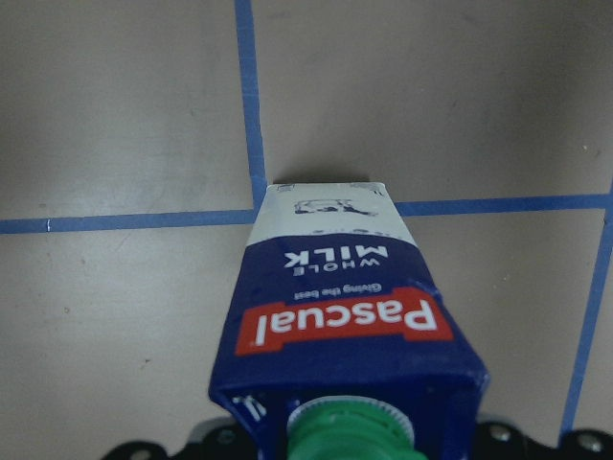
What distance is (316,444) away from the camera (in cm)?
10.9

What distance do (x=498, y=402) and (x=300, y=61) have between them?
297mm

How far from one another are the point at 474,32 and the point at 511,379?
0.253m

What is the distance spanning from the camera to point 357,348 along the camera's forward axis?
0.403 ft

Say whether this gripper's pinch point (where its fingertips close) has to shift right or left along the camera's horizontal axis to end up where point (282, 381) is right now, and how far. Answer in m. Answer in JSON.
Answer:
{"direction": "left", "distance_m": 0.019}

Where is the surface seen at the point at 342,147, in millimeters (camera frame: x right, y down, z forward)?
(21, -52, 281)

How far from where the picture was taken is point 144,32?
0.256m

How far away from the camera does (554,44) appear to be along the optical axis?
10.32 inches

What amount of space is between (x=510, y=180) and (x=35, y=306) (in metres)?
0.337

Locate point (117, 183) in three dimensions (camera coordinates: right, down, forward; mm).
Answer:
(-123, -30, 286)

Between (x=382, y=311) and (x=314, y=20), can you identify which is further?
(x=314, y=20)

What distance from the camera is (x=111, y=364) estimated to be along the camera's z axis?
1.091 feet

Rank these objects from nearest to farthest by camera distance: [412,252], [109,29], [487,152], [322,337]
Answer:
1. [322,337]
2. [412,252]
3. [109,29]
4. [487,152]

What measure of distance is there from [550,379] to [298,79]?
295mm

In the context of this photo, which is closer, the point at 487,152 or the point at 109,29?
the point at 109,29

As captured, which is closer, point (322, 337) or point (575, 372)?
point (322, 337)

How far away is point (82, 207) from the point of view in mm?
291

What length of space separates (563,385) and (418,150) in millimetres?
226

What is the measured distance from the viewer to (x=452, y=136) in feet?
0.917

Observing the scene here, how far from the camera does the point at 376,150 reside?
28.2 cm

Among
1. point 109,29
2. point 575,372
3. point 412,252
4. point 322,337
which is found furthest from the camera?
point 575,372

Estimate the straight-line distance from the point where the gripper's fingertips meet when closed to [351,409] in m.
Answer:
0.045

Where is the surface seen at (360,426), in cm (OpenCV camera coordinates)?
(1.3, 5.0, 11.2)

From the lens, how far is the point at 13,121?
0.271 meters

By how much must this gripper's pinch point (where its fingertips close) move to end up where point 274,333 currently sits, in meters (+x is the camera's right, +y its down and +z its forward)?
(-0.022, -0.028, -0.030)

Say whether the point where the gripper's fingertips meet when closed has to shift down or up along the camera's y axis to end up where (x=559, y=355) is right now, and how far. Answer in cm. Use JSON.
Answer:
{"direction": "down", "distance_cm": 3.7}

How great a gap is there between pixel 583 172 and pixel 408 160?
11.6cm
